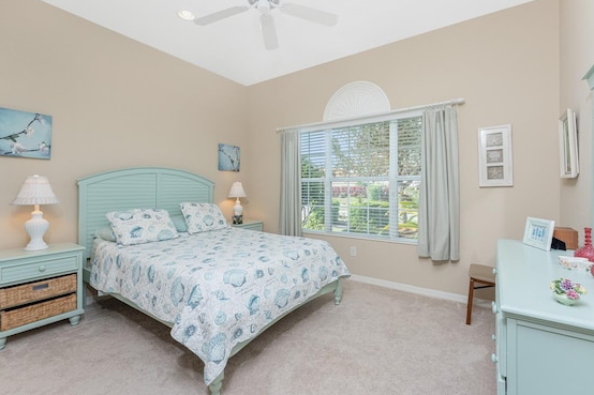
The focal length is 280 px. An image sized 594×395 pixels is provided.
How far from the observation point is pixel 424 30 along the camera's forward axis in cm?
302

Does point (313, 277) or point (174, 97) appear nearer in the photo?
point (313, 277)

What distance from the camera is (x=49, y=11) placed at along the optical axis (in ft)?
8.67

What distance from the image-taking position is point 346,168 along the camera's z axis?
373 cm

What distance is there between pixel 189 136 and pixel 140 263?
6.99ft

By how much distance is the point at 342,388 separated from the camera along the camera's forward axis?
68.8 inches

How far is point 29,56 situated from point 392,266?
4.20 m

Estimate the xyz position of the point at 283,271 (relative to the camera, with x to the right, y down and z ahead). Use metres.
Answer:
(-0.10, 0.56, 2.20)

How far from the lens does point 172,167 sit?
145 inches

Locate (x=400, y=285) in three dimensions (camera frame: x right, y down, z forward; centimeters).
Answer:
(120, 101, 331)

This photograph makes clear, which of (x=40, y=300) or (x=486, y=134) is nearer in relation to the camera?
(x=40, y=300)

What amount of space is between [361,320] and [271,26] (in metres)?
2.63

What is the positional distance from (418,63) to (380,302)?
104 inches

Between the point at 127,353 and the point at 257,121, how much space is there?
3438 millimetres

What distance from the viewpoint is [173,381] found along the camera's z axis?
1.81 metres

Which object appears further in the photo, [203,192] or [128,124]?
[203,192]

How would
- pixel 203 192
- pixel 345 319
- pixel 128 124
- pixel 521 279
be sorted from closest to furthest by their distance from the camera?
pixel 521 279, pixel 345 319, pixel 128 124, pixel 203 192

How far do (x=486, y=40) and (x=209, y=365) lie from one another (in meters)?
3.62

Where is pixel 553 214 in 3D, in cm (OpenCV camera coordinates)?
(231, 15, 252)

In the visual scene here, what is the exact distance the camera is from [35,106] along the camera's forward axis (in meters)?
2.61

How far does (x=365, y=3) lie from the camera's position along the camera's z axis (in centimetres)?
262

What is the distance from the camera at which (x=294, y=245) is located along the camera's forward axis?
2.65 meters

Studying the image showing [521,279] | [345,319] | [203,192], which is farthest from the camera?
[203,192]
